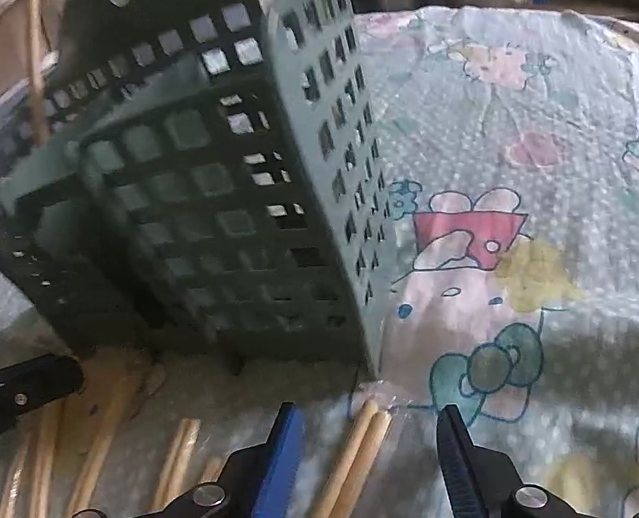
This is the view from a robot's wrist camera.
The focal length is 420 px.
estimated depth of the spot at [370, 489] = 11 cm
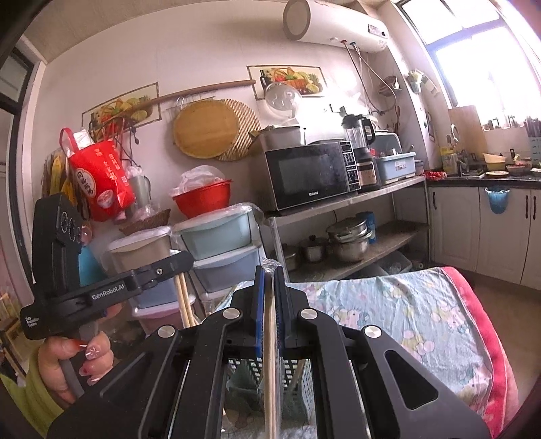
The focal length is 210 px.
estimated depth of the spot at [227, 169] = 113 cm
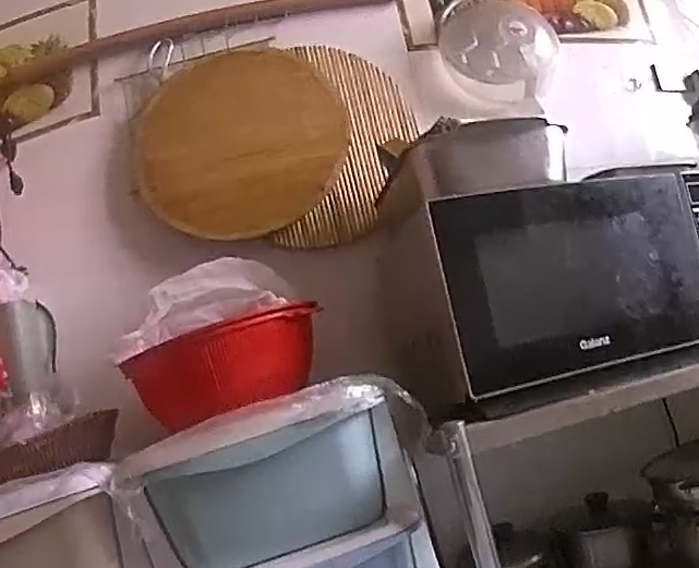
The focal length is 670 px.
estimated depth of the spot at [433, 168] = 87 cm
